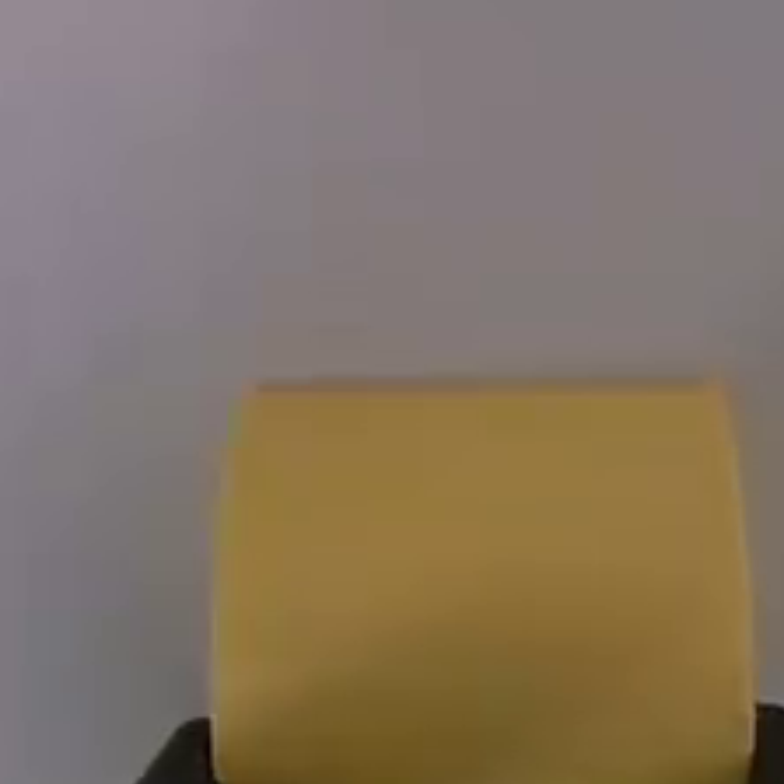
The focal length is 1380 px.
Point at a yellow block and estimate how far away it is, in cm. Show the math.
Location: (484, 589)
Edges: (218, 749), (747, 749)
Size in the image = 747 - 218 = 529 px
True size: about 3.1 cm
Depth = focal length * true size / size in the image = 1380 * 3.1 / 529 = 8.1 cm
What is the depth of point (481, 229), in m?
0.086
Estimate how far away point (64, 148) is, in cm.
8.4
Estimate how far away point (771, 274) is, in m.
0.088
